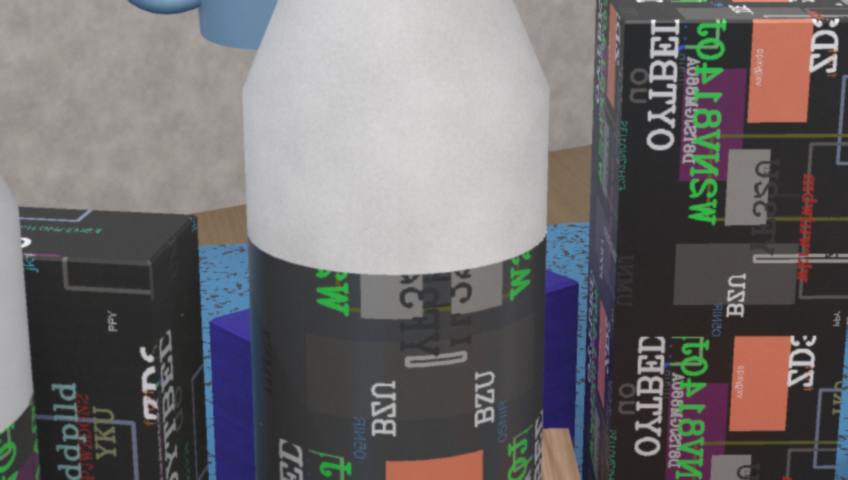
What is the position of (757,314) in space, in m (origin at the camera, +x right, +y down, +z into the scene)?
(0.097, 0.022, 0.489)

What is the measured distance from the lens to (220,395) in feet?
1.905

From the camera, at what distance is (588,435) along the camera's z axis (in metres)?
0.560

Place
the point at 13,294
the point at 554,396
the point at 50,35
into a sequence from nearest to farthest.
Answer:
the point at 13,294 < the point at 554,396 < the point at 50,35

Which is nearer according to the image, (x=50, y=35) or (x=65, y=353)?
(x=65, y=353)

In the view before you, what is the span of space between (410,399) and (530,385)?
0.036 meters

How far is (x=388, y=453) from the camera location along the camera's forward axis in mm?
405

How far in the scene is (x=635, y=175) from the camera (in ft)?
1.562

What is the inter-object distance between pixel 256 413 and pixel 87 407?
5.2cm

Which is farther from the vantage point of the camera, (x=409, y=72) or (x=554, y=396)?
(x=554, y=396)

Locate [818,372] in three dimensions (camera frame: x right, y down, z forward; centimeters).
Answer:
(11.6, 3.9, 49.5)

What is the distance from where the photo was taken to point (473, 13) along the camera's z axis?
0.389 meters

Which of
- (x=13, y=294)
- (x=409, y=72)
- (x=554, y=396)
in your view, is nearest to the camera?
(x=13, y=294)

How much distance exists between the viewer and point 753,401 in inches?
19.60

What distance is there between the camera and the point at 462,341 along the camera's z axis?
400 millimetres

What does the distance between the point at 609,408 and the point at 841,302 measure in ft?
0.245

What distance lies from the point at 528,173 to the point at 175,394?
0.100 meters

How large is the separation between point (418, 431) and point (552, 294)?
20.9 centimetres

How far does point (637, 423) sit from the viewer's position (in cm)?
50.0

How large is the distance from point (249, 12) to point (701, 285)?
248mm

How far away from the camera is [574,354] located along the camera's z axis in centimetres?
62.1

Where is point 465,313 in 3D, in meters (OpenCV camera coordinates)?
(0.010, 0.017, 0.399)

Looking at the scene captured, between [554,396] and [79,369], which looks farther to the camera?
[554,396]
